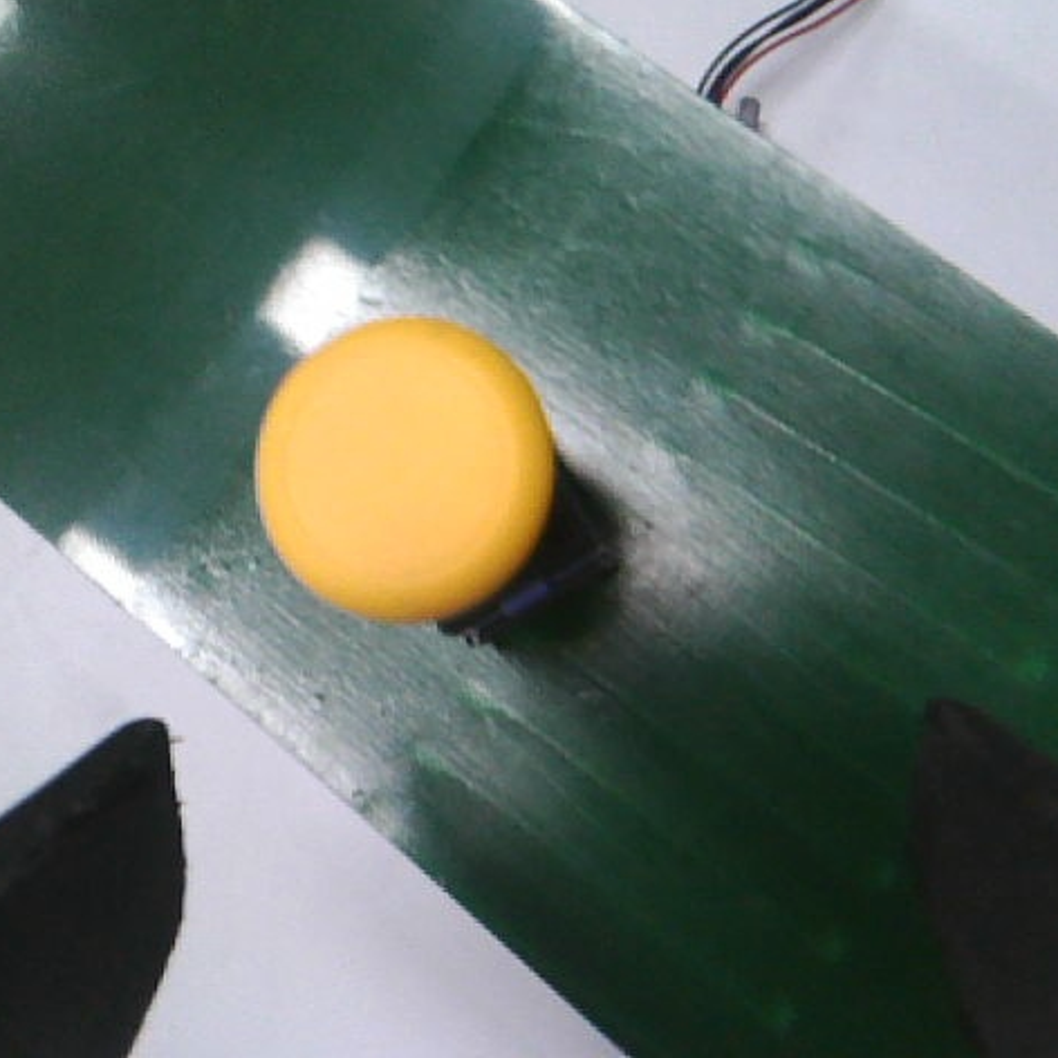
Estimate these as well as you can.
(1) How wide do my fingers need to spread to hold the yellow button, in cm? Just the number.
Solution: 3.6
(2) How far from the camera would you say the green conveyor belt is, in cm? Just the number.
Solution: 20.3
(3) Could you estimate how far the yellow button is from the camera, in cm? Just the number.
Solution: 12.9
